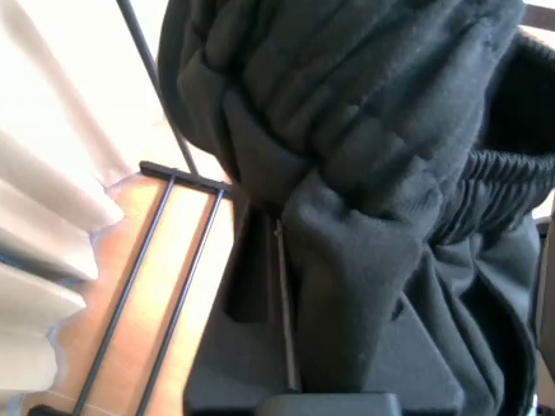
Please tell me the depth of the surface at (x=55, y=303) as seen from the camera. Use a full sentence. The z-distance from the camera to the surface at (x=55, y=303) is 1.051 meters.
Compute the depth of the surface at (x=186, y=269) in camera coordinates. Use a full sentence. From the lens, the surface at (x=186, y=269) is about 1.245 meters away.
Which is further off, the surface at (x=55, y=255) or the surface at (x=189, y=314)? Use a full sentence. Between the surface at (x=189, y=314) and the surface at (x=55, y=255), the one that lies farther from the camera is the surface at (x=189, y=314).
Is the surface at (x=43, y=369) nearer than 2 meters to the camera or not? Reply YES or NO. YES.
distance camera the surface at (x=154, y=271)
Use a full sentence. The surface at (x=154, y=271) sits 1.248 meters from the camera.
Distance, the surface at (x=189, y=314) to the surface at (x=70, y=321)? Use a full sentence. The distance separating the surface at (x=189, y=314) and the surface at (x=70, y=321) is roughly 0.352 meters.
